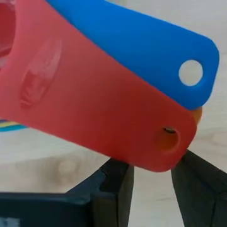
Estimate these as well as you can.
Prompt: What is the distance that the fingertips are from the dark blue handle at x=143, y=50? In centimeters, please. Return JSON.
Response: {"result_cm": 5.7}

